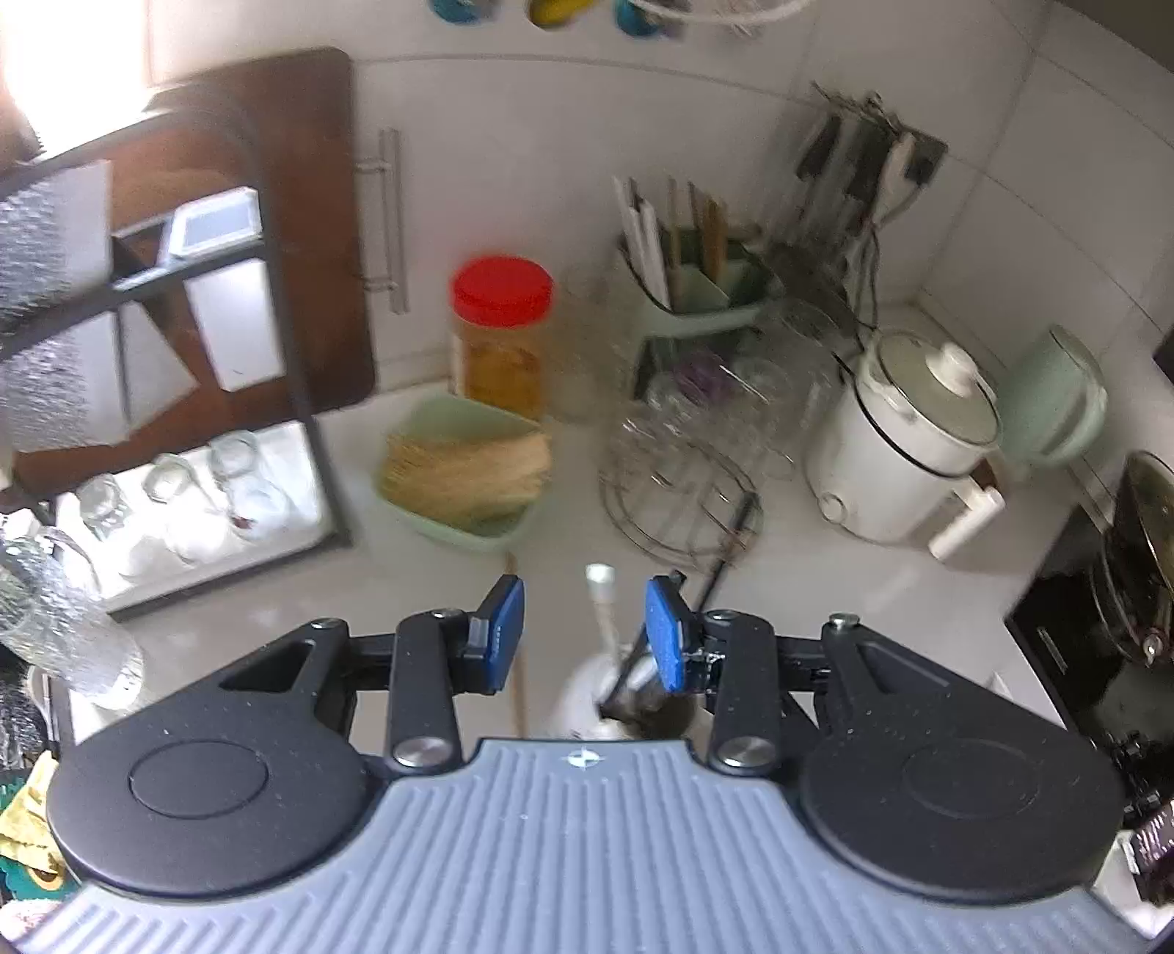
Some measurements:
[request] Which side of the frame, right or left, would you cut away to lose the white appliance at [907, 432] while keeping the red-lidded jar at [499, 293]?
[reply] right
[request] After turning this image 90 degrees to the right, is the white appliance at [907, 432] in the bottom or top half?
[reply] bottom
